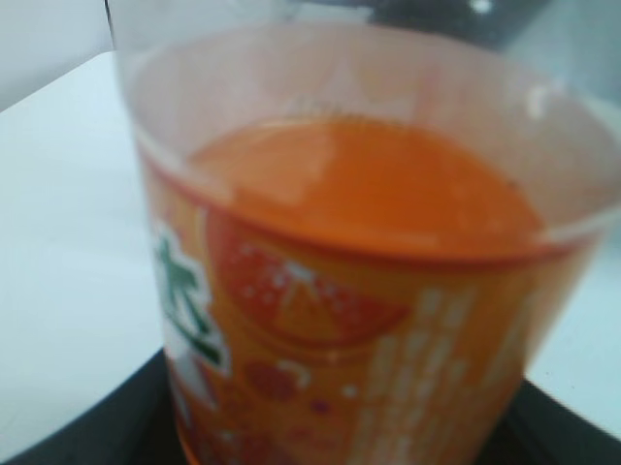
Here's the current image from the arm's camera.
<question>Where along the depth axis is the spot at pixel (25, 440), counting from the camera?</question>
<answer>20.7 cm.</answer>
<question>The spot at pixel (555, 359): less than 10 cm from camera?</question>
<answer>Nope.</answer>
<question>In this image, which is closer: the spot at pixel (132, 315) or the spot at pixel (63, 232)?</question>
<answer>The spot at pixel (132, 315).</answer>
